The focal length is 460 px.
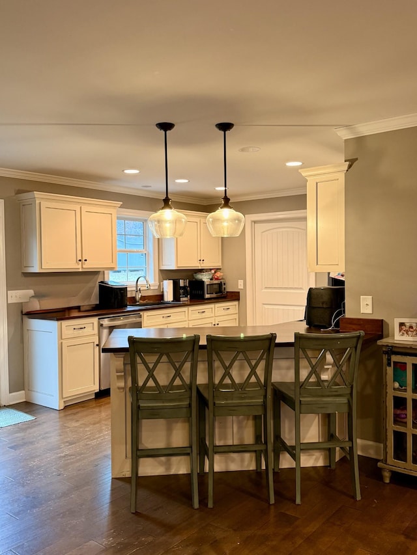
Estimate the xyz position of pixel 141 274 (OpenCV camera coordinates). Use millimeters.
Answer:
(-900, -35, 6223)

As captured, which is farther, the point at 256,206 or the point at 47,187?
the point at 256,206

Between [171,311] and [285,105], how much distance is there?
332 centimetres

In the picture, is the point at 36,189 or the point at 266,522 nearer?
the point at 266,522

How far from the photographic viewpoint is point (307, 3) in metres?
1.75

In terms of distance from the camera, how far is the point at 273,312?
6.53 meters

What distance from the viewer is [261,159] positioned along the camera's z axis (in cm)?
435

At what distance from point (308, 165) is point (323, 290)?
1511 millimetres

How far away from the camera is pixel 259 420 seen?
123 inches

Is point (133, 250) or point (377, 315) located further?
point (133, 250)

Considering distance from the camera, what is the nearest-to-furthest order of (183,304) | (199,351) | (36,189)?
(199,351), (36,189), (183,304)

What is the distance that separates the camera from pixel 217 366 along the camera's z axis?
310 centimetres

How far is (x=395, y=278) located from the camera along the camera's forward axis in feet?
10.6

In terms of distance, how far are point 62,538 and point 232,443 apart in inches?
48.7

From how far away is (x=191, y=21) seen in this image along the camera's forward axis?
6.12 feet

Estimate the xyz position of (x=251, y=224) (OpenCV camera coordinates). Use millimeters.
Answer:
(617, -763, 6676)

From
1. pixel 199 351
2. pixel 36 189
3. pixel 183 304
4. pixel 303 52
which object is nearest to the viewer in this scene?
pixel 303 52

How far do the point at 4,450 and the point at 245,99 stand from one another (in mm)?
3103

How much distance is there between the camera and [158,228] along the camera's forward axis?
3.20 metres

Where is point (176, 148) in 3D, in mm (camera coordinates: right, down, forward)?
(-264, -1085, 3863)

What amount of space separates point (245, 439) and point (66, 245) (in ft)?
9.32

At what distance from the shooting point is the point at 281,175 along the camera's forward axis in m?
5.17

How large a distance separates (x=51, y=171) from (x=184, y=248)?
2188mm
